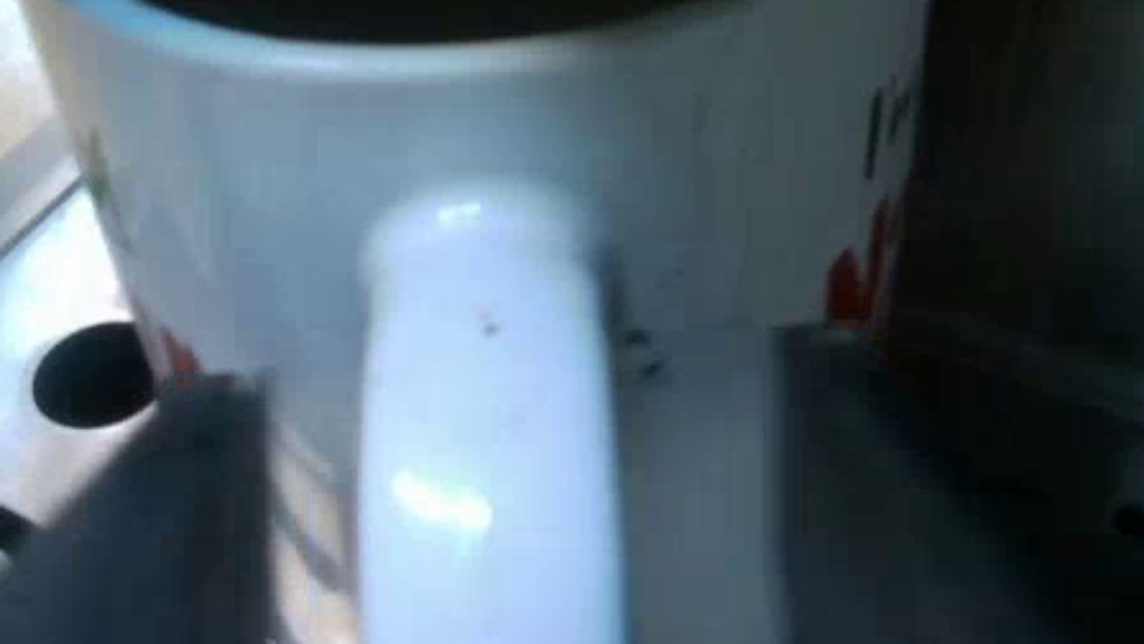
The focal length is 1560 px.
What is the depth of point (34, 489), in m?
0.20
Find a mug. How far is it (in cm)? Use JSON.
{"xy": [483, 95], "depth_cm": 10.8}
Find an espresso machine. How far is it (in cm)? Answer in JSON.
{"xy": [1129, 218], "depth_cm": 17.5}
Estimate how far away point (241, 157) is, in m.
0.12
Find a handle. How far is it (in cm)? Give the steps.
Pixel: (489, 512)
Opposite edges: (362, 446), (613, 437)
Apparent size = √((613 - 362)² + (446 - 437)²) = 251 px
True size ≈ 1.6 cm
Distance = focal length × true size / apparent size = 1560 × 1.6 / 251 = 9.9 cm
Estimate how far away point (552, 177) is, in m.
0.12
